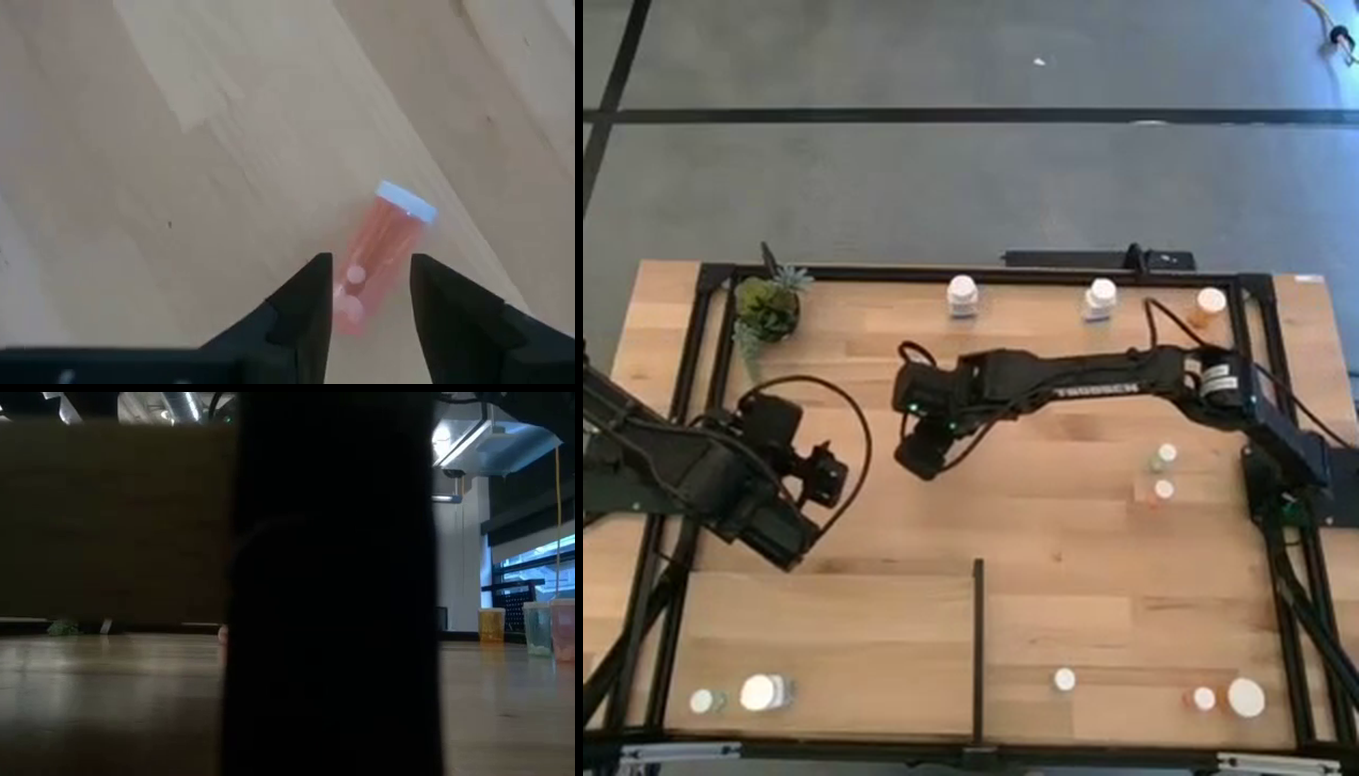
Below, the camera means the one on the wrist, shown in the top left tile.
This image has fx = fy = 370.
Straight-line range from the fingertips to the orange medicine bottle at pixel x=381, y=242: 2 inches.
